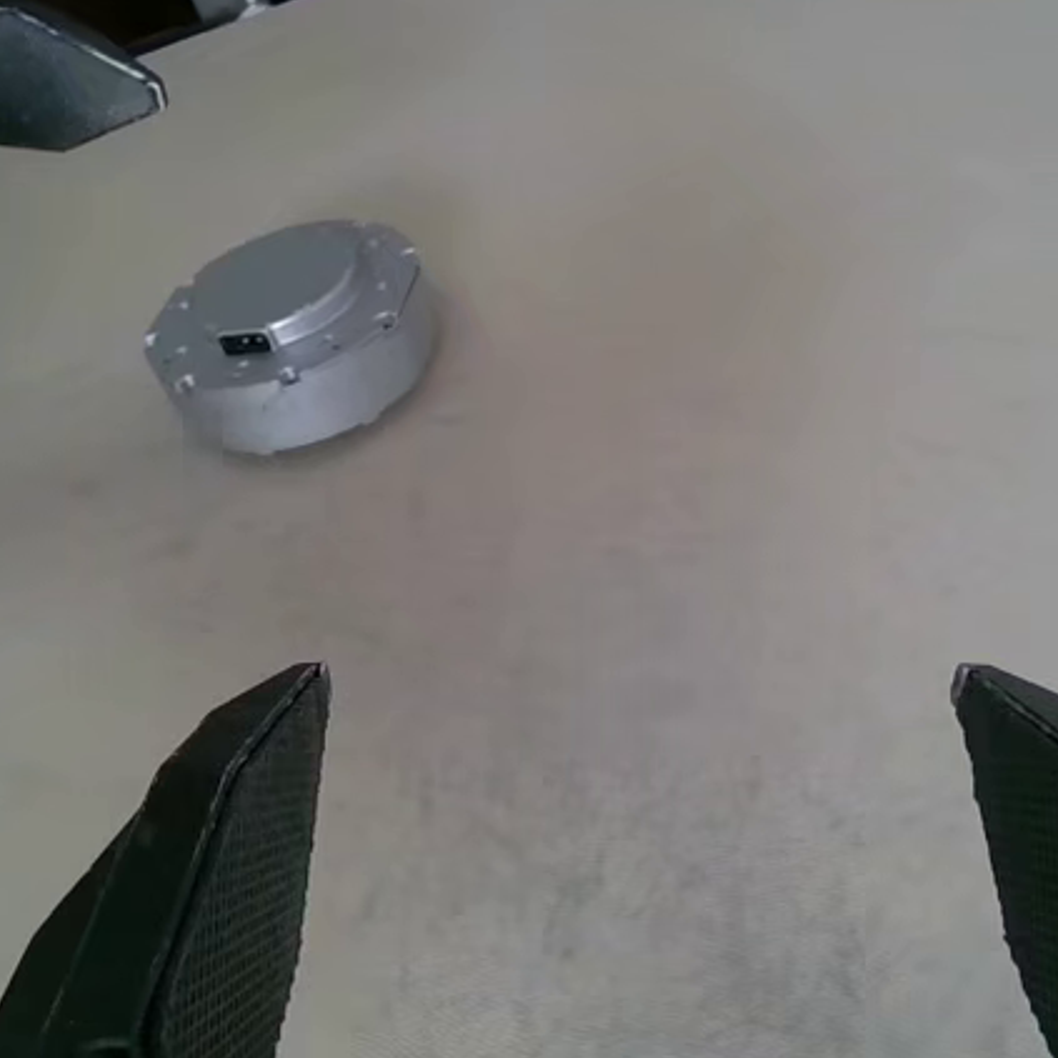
**Calculate the distance from the motor housing to the lid.
Options: 0.010 meters | 0.041 meters | 0.020 meters | 0.005 meters**
0.020 meters

**What distance is the lid from the camera at?
Options: 0.306 meters | 0.529 meters | 0.914 meters**
0.306 meters

**Can I get the width of the lid?
Options: 0.022 meters | 0.090 meters | 0.183 meters | 0.045 meters**
0.090 meters

**How far is the motor housing from me, looking through this camera?
Options: 0.649 meters | 0.138 meters | 0.299 meters**
0.299 meters

